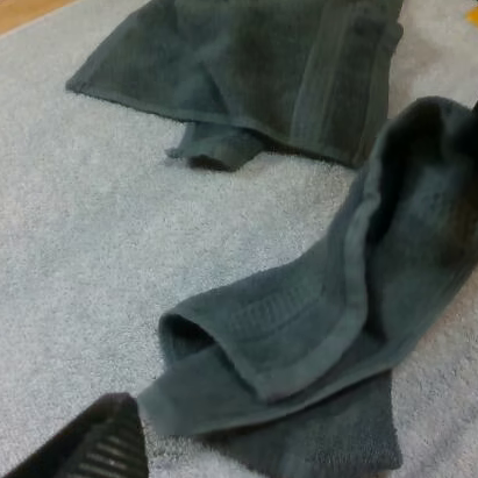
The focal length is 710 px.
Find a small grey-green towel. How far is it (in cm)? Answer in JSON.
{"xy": [272, 57], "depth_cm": 55.1}
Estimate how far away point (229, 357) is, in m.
0.39
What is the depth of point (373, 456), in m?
0.38
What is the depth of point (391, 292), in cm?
41.9
